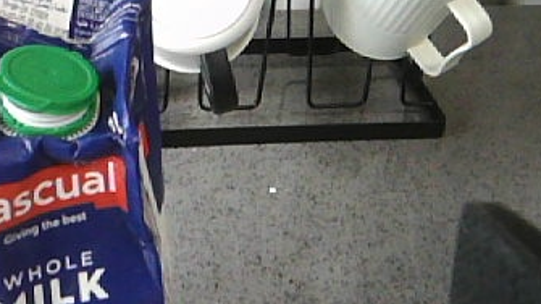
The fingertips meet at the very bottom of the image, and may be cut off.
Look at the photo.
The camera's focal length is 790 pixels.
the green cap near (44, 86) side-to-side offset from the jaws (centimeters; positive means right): -5.6
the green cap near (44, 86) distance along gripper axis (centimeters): 12.3
